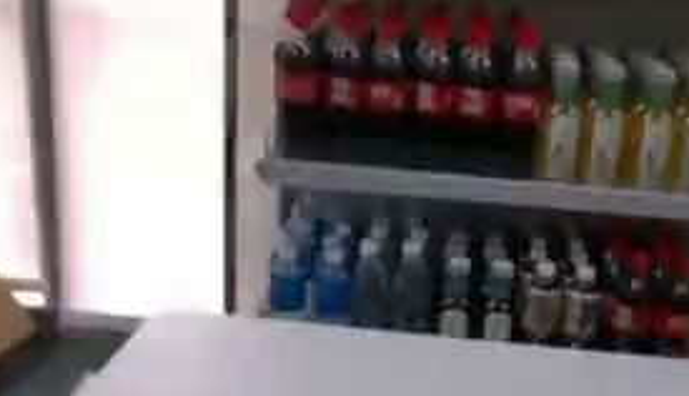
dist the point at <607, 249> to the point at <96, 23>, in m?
1.29
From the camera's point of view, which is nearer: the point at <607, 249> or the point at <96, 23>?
point at <607, 249>
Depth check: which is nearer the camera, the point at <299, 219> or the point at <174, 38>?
point at <299, 219>
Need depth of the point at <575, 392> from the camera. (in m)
0.55
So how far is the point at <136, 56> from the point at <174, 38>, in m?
0.10
